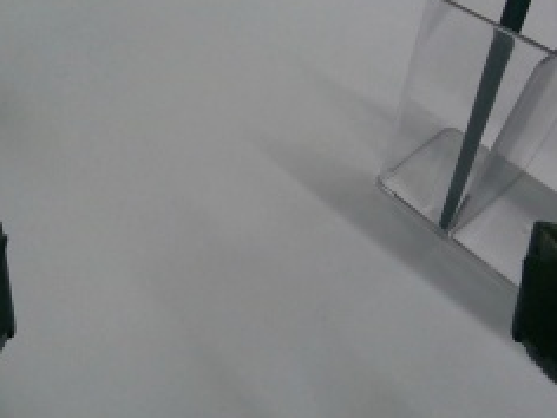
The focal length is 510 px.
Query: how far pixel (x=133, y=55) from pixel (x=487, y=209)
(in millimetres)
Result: 218 millimetres
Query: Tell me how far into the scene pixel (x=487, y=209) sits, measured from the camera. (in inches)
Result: 9.7 inches
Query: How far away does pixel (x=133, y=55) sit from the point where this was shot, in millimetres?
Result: 312 millimetres
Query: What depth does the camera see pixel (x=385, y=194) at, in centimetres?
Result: 25.4 centimetres
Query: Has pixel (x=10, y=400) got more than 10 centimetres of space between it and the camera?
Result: Yes
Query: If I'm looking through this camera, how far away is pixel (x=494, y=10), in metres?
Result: 0.213 metres
